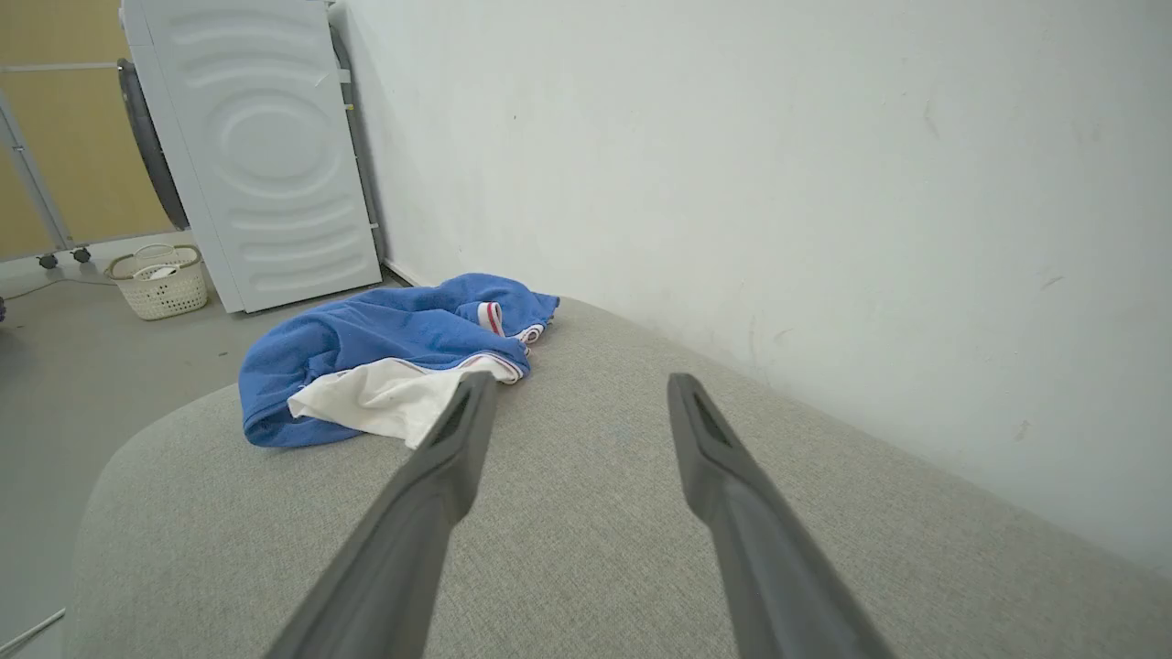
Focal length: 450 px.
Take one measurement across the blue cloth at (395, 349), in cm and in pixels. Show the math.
True size ~ 29.5 cm
Opposite edges: (241, 404), (550, 295)
Apparent size = sqrt((550 - 241)**2 + (404 - 295)**2) = 328 px
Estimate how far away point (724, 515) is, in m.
0.073
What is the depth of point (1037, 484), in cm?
36.1
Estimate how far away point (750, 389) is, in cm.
41.0
